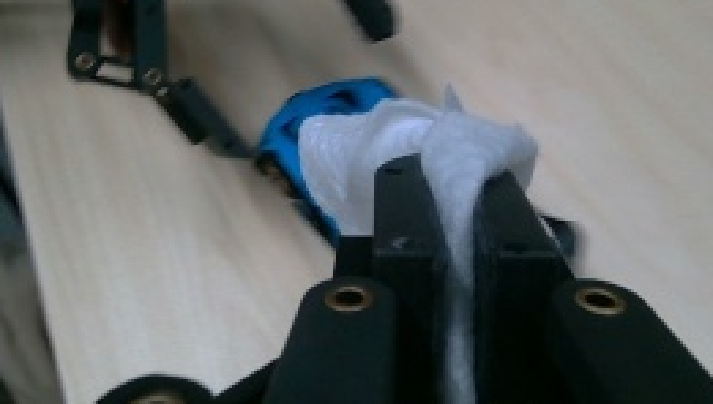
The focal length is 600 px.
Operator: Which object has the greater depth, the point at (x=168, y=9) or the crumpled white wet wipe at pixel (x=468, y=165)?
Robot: point at (x=168, y=9)
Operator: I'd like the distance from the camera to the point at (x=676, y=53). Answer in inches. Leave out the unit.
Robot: 11.6
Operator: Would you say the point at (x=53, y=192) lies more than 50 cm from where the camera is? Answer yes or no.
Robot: no
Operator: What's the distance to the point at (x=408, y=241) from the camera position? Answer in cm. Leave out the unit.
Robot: 7.7
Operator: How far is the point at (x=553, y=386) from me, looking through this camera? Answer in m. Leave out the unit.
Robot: 0.072
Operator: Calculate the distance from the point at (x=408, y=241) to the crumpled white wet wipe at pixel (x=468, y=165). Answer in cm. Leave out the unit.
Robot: 2.2
